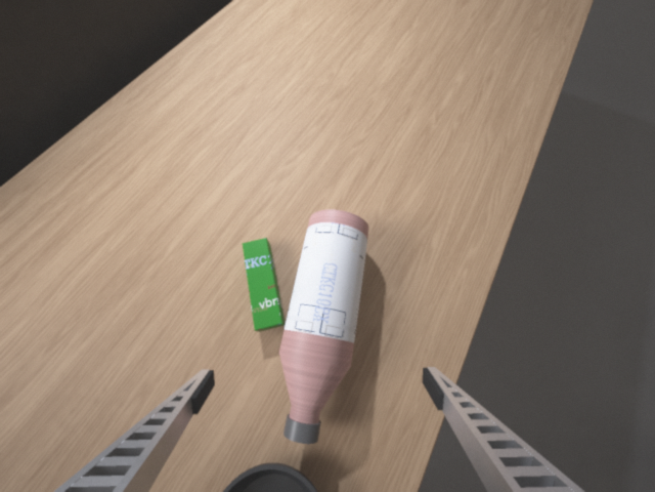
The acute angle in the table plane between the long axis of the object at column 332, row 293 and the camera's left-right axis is 80 degrees.
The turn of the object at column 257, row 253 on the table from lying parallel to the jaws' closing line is 76 degrees.
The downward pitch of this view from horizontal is 69 degrees.
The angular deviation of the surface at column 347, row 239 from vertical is 70 degrees.
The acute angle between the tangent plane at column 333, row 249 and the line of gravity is 89 degrees.
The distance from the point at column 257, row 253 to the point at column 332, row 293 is 10.7 centimeters.
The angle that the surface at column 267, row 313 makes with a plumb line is 90 degrees.
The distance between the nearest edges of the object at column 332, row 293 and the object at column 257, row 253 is 0.7 centimeters.
